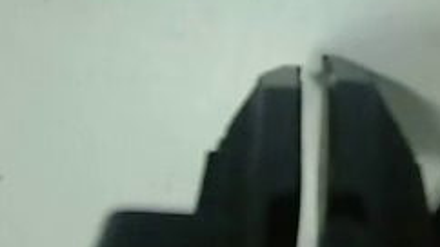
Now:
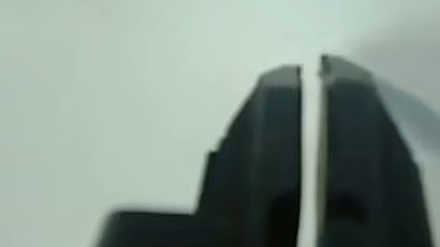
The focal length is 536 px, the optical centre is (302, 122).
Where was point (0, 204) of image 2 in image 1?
out of view
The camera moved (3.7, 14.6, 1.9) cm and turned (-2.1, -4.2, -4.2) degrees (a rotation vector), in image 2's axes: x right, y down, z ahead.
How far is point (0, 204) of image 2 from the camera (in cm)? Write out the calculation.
Match in image 1: out of view, so can't triangulate
Estimated depth: about 21.8 cm
